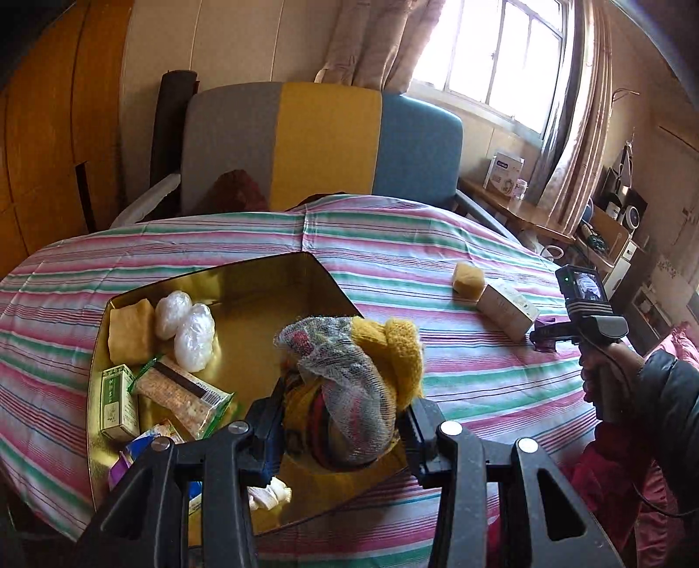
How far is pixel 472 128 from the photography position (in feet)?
3.593

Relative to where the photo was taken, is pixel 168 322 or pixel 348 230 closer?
pixel 168 322

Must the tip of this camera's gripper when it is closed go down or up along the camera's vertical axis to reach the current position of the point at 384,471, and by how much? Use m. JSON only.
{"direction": "down", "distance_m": 0.108}

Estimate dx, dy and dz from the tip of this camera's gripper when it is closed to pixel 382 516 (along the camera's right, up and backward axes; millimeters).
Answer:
(31, -137, -38)

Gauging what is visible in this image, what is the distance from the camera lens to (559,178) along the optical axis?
3.697 feet

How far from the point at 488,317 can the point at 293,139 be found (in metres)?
0.839

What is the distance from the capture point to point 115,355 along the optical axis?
20.5 centimetres

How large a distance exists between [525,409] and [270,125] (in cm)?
103.2

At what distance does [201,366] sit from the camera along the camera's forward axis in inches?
9.00

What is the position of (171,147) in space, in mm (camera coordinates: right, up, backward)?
(-683, 625, -765)

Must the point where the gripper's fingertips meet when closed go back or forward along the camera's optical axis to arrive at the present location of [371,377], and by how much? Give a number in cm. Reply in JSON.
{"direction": "back", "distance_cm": 5.1}

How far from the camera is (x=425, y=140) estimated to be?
2.870 ft

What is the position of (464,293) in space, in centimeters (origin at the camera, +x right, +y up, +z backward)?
(19.7, 1.9, -41.2)

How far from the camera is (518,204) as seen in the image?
1.112 m

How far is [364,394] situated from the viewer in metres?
0.076

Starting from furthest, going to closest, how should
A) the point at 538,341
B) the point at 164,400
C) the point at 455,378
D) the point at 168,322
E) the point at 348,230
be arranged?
the point at 348,230 > the point at 538,341 > the point at 455,378 > the point at 168,322 > the point at 164,400

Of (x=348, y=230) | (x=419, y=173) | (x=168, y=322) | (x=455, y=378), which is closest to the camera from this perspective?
(x=168, y=322)

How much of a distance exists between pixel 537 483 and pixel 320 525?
183 mm

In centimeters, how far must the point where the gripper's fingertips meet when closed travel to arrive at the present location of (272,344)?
16.5

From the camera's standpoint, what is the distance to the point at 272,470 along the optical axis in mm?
69

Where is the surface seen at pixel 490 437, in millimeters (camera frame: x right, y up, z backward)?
(157, -141, -234)

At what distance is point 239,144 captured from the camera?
2.565 ft

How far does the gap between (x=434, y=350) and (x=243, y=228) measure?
0.383 m

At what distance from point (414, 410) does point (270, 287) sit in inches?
11.46

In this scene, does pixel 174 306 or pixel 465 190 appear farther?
pixel 465 190

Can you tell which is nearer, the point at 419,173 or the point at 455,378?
the point at 455,378

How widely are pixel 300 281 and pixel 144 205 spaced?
636mm
